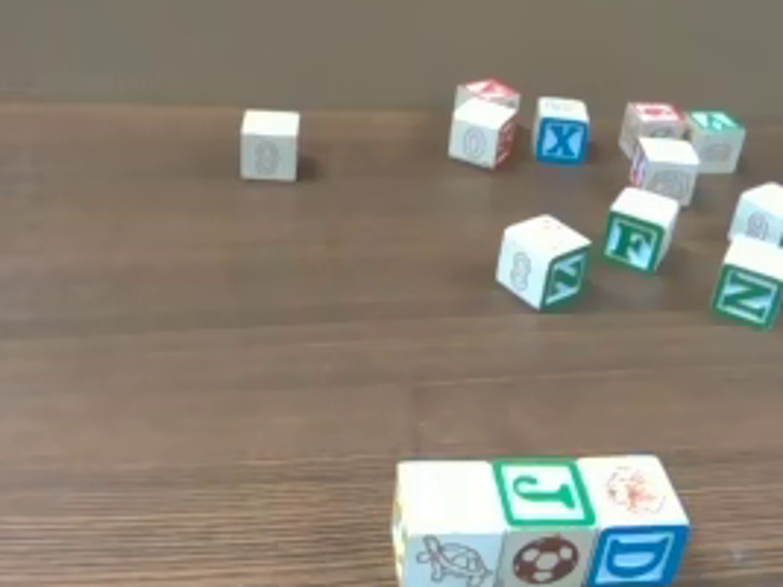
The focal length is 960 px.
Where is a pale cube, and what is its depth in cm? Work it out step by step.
Pixel: (450, 515)
Edge pixels: (391, 528), (505, 528)
Size in the image = 505 - 391 = 114 px
Physical size ≈ 3.6 cm
Distance = focal length * physical size / size in the image = 960 * 3.6 / 114 = 30.3 cm
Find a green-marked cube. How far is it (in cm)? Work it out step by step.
Pixel: (643, 212)
Edge pixels: (630, 265), (648, 191)
Size in the image = sqrt((648 - 630)^2 + (265 - 191)^2) = 76 px
Physical size ≈ 3.9 cm
Distance = focal length * physical size / size in the image = 960 * 3.9 / 76 = 49.3 cm
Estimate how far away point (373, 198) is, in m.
0.535
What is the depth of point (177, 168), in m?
0.542
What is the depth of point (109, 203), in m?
0.502
